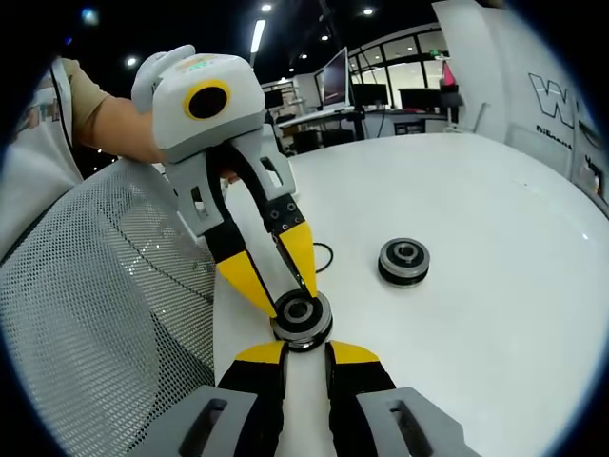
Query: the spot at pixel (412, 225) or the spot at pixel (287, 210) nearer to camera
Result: spot at pixel (287, 210)
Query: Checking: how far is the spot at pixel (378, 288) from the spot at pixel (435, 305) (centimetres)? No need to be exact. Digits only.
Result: 5
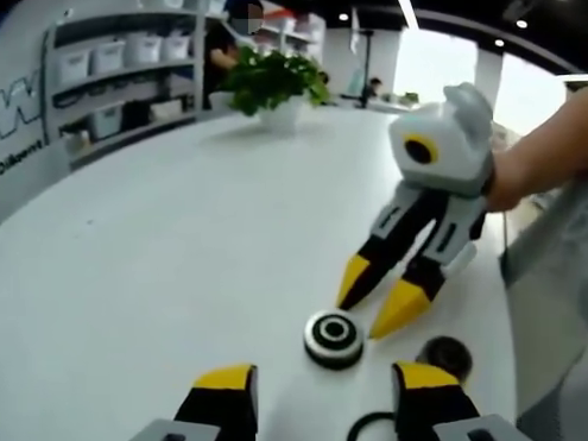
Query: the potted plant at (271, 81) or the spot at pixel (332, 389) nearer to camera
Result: spot at pixel (332, 389)
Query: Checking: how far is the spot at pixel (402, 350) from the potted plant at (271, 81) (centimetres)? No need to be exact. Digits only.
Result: 74
